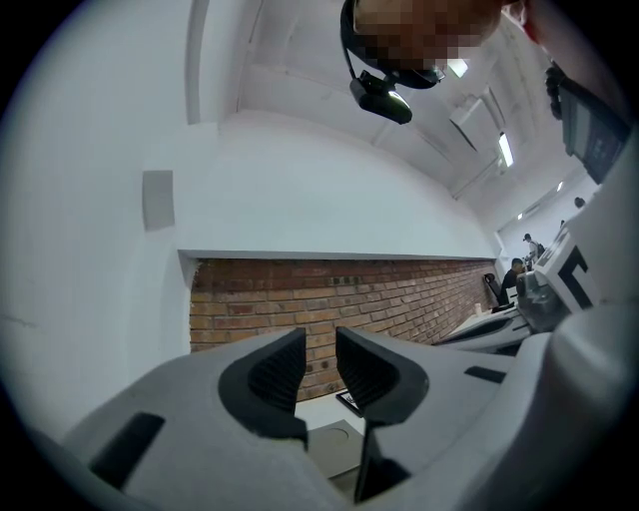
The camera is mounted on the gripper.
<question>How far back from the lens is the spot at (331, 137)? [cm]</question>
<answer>About 139.5 centimetres</answer>
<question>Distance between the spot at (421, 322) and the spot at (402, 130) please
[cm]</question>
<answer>About 233.7 centimetres</answer>
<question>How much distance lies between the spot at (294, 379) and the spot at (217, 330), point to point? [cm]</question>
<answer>About 65.0 centimetres</answer>
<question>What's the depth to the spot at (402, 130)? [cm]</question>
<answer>About 156.2 centimetres</answer>
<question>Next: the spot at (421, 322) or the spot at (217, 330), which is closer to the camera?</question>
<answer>The spot at (217, 330)</answer>
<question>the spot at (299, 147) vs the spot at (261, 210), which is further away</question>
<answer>The spot at (299, 147)</answer>
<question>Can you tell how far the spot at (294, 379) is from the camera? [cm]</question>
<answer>About 8.8 centimetres</answer>
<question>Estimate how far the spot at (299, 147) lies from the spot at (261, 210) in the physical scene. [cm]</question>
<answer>About 76.6 centimetres</answer>
